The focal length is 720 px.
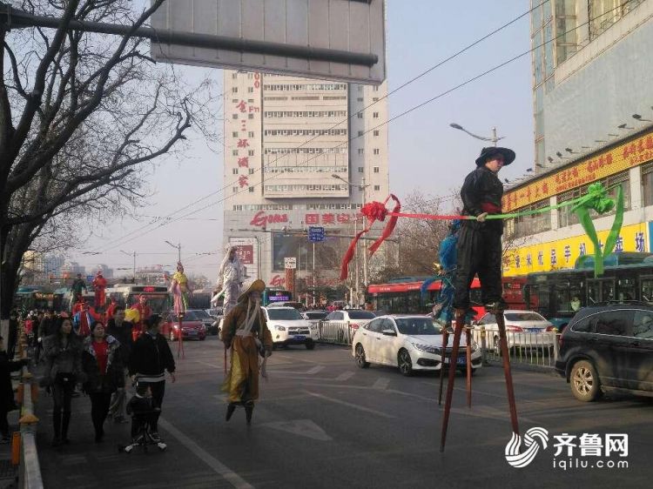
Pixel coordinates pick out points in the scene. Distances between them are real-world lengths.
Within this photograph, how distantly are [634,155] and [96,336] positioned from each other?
2753 centimetres

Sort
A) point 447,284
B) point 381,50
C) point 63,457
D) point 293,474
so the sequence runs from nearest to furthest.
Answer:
1. point 293,474
2. point 63,457
3. point 447,284
4. point 381,50

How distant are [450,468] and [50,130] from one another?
13.5 meters

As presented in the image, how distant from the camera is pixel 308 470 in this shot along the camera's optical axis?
757 cm

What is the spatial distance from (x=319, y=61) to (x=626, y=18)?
27.5 metres

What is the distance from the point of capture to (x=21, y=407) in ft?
34.4

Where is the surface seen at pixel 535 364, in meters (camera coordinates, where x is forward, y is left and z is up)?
(19.02, -5.49, -3.14)

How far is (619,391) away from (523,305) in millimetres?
18350

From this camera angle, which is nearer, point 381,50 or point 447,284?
point 447,284

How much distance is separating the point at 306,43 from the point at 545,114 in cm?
3490

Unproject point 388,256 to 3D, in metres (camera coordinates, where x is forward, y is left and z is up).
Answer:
(63.53, -5.46, -1.03)

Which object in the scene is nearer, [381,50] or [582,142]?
[381,50]

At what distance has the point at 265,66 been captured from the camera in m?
12.2

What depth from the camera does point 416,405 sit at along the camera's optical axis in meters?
12.1

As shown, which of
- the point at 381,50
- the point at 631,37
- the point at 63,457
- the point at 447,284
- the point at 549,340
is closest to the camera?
the point at 63,457

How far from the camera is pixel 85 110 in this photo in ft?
43.6

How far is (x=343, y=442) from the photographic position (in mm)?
8977

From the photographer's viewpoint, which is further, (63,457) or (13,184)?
(13,184)

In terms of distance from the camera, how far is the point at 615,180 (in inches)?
1342

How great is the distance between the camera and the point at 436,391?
1412 cm

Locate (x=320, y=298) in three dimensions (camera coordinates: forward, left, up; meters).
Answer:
(75.44, 0.59, -5.57)

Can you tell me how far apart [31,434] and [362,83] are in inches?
328

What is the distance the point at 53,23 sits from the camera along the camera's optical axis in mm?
11312
